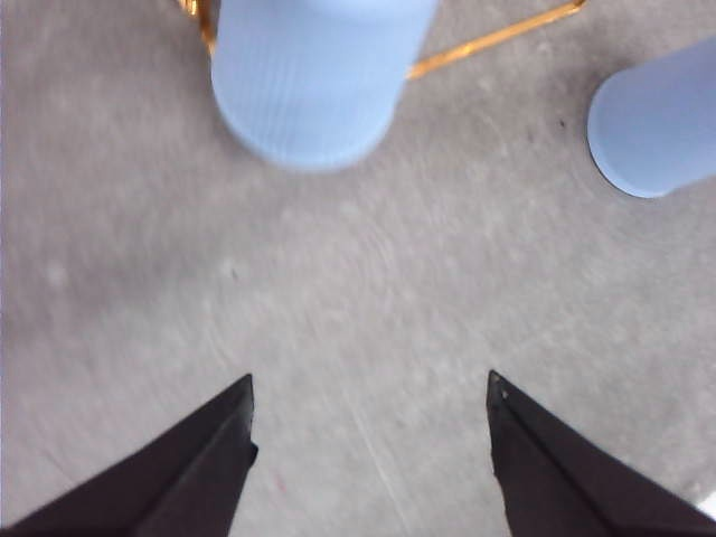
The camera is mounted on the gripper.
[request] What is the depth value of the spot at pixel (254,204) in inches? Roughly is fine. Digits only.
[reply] 11
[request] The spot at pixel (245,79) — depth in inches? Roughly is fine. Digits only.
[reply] 7
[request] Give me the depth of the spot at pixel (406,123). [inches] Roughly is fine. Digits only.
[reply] 12
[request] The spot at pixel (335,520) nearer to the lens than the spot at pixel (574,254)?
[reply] Yes
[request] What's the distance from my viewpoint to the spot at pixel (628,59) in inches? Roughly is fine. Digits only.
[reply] 13
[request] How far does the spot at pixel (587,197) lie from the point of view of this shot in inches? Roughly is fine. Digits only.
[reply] 13
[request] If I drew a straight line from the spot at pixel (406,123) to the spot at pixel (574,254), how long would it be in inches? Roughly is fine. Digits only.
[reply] 5
